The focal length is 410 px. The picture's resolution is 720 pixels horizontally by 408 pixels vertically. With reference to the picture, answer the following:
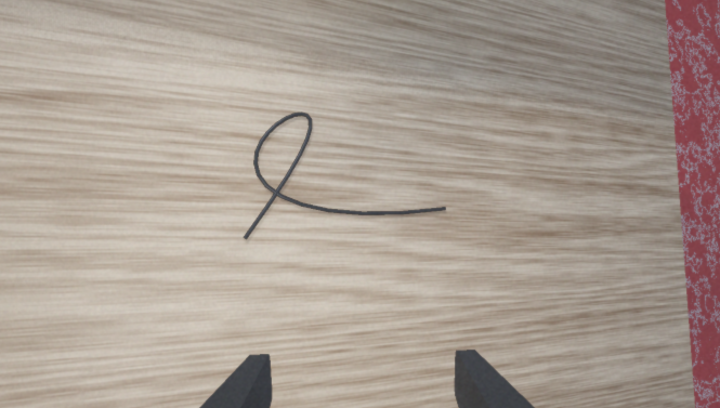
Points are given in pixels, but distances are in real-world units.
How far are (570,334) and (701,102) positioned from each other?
1.85m

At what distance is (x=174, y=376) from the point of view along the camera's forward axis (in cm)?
34.4

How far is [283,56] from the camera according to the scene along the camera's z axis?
40.0 centimetres

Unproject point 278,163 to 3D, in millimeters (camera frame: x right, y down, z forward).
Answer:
(-78, -38, 390)

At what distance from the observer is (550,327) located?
0.50 meters

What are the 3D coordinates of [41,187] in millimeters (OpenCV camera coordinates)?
(-250, -13, 320)

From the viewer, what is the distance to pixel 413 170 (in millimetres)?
444

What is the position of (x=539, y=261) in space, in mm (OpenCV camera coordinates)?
(218, 70, 499)

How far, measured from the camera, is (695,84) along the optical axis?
175.8 centimetres

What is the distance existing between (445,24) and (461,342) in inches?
14.28

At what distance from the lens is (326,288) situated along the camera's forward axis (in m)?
0.40

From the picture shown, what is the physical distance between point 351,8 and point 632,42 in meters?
0.44

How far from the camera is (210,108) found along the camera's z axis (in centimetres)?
37.2

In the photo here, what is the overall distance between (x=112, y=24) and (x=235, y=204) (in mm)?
184

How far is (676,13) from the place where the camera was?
1.75 m

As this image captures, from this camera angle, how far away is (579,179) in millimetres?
534
